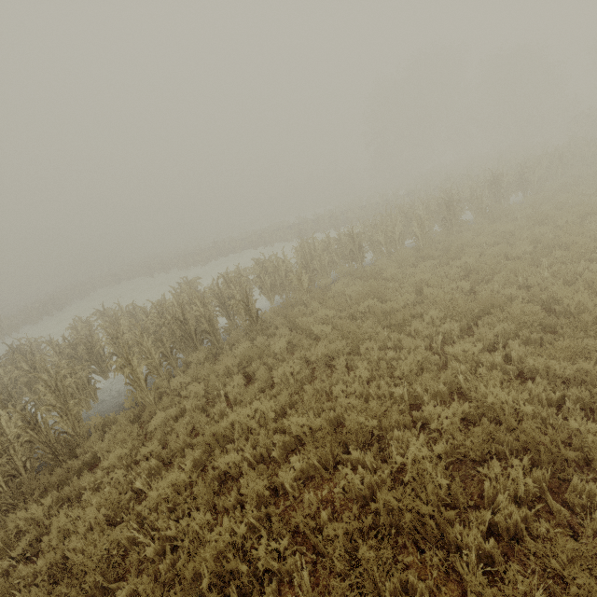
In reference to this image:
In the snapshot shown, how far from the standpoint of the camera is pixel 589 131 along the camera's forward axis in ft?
79.5

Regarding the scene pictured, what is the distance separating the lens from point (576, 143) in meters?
18.7

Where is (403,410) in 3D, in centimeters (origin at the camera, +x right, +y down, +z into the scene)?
(176, 188, 500)

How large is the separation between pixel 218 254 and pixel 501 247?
28.7 meters

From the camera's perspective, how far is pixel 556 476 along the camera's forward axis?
132 inches

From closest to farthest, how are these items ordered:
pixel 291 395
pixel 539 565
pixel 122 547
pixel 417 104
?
pixel 539 565 < pixel 122 547 < pixel 291 395 < pixel 417 104

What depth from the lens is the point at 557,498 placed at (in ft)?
10.7

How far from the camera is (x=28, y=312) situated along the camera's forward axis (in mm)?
28812

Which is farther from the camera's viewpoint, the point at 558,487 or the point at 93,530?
the point at 93,530

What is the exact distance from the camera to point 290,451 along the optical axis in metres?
4.98

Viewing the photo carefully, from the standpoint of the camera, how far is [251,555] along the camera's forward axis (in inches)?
138

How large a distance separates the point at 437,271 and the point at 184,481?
8962mm

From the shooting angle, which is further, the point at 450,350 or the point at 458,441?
the point at 450,350

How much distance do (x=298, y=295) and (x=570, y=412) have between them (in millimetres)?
7288

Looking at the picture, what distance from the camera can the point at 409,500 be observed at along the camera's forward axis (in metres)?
2.98

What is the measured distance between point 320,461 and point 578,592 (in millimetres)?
2801

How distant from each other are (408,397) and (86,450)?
259 inches

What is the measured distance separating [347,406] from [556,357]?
10.9 feet

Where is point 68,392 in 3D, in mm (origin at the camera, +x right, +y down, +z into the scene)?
(-5717, 2331, 7422)

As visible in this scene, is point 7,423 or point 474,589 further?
point 7,423

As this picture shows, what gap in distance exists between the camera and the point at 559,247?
8.51 metres

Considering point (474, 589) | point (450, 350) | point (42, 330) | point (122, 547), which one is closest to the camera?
point (474, 589)
